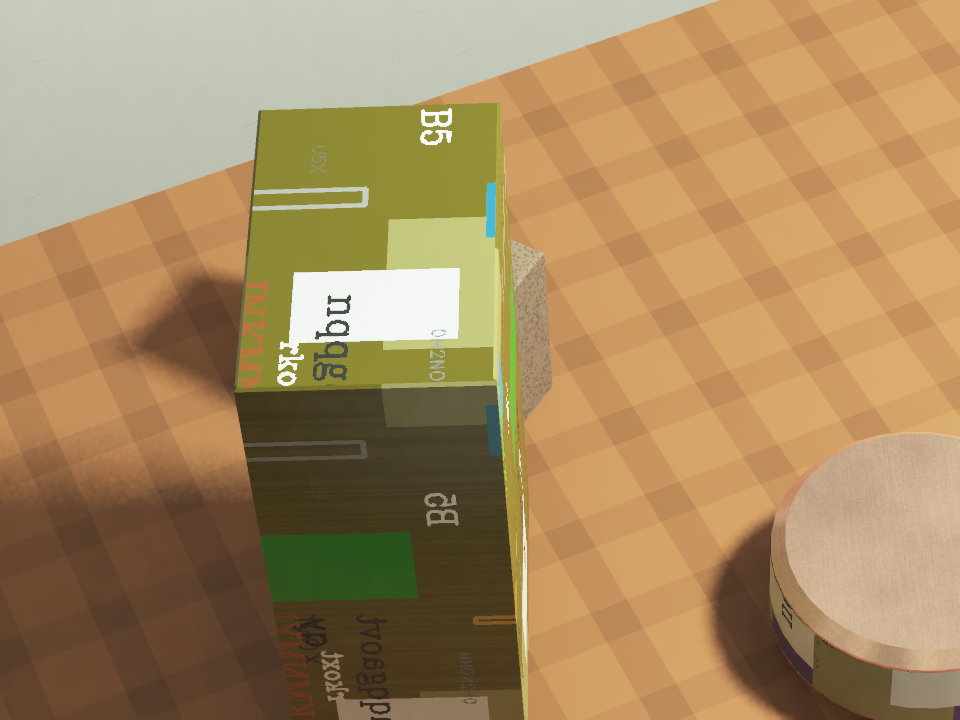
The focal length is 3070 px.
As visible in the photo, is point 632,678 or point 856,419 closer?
point 632,678

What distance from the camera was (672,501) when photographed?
0.92 meters

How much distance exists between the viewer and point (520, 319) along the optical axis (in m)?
0.91

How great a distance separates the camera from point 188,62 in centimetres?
132.0

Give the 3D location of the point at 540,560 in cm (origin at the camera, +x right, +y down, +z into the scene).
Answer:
(1.8, 5.9, 91.1)

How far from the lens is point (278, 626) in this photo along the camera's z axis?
81.5cm

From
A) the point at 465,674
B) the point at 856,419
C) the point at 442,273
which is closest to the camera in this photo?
the point at 442,273

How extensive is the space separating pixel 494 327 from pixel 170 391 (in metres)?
0.23

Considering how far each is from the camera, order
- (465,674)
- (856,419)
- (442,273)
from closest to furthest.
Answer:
(442,273) → (465,674) → (856,419)

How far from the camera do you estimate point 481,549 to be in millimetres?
789

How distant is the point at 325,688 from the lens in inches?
32.94

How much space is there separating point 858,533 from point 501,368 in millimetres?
148

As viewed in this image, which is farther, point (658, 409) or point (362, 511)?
point (658, 409)

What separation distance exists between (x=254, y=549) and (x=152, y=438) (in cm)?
5.6

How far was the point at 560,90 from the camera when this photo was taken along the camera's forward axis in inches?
41.03

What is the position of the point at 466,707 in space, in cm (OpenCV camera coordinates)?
(-0.4, 9.5, 84.2)

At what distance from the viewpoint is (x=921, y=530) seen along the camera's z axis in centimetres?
86.6

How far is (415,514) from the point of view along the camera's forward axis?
779 mm

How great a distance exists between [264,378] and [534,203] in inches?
10.93

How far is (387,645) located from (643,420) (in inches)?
6.11

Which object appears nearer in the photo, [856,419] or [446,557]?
[446,557]

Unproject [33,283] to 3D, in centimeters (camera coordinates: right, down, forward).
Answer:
(-14.5, -2.5, 99.7)

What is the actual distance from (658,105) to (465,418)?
1.012 ft
